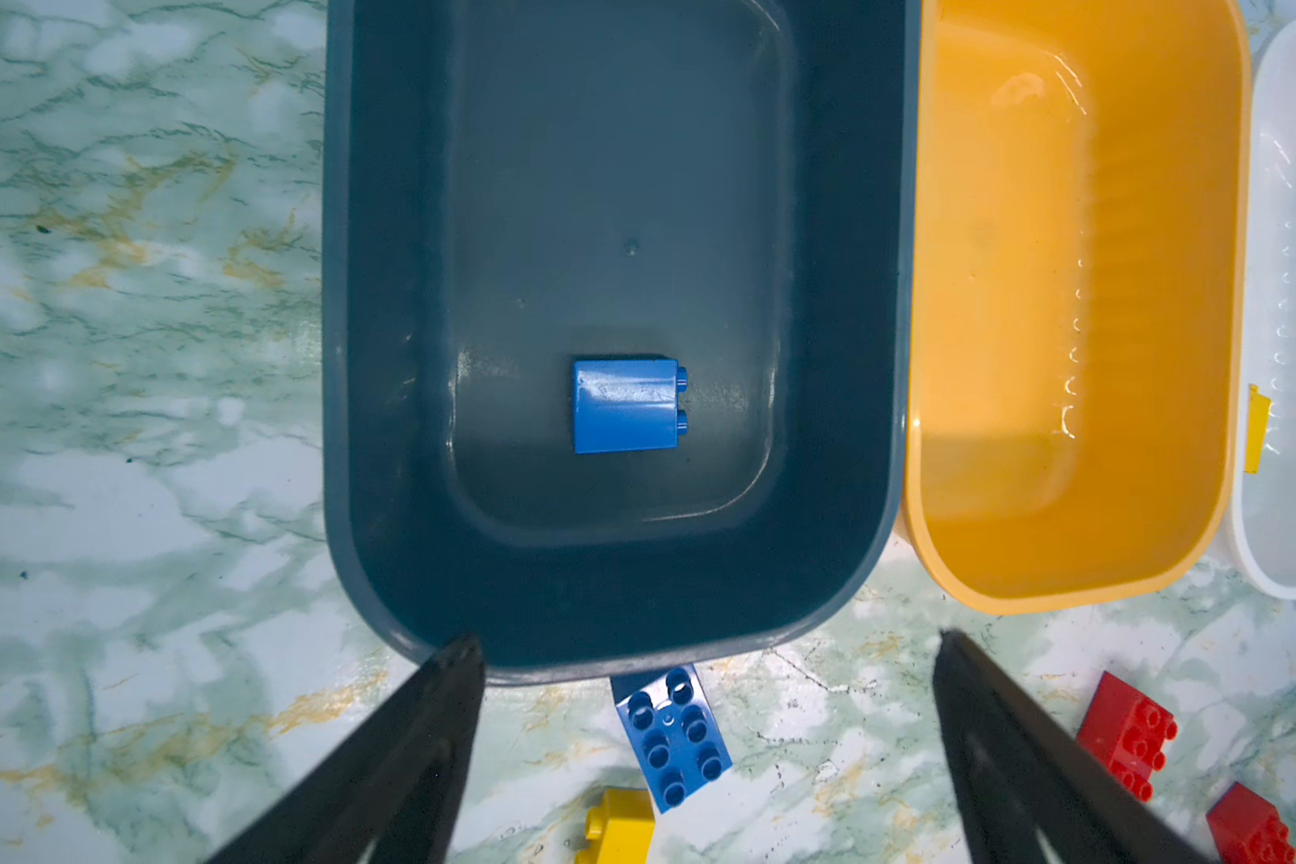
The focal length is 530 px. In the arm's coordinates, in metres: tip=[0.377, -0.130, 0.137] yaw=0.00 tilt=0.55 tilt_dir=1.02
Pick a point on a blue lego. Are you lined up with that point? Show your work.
Blue lego: pixel (627, 416)
Going straight down, the gripper lands at: (599, 494)
Gap right in the image ≈ 0.008 m
Gap up in the image ≈ 0.031 m
Image right, in the arm's axes = (cos(yaw), sin(yaw)) = (cos(0.00), sin(0.00)) = (1.000, 0.000)
Image up, in the arm's axes = (-sin(yaw), cos(yaw)) = (0.000, 1.000)
Move = gap right × image right + gap up × image up = 0.008 × (1.000, 0.000) + 0.031 × (0.000, 1.000) = (0.008, 0.031) m
Goal = tip + move = (0.377, -0.130) + (0.008, 0.031) = (0.385, -0.099) m
Distance to move = √(0.008² + 0.031²) = 0.032 m
Lined up (within 0.02 m)? 0.032 ≥ 0.02, so no
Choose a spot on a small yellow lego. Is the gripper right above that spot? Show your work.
Small yellow lego: pixel (621, 822)
Going straight down, the gripper lands at: (599, 494)
Gap right in the image ≈ 0.007 m
Gap up in the image ≈ -0.117 m
Image right, in the arm's axes = (cos(yaw), sin(yaw)) = (cos(0.00), sin(0.00)) = (1.000, 0.000)
Image up, in the arm's axes = (-sin(yaw), cos(yaw)) = (0.000, 1.000)
Move = gap right × image right + gap up × image up = 0.007 × (1.000, 0.000) + (-0.117) × (0.000, 1.000) = (0.007, -0.117) m
Goal = tip + move = (0.377, -0.130) + (0.007, -0.117) = (0.384, -0.247) m
Distance to move = √(0.007² + (-0.117)²) = 0.117 m
Lined up (within 0.02 m)? 0.117 ≥ 0.02, so no
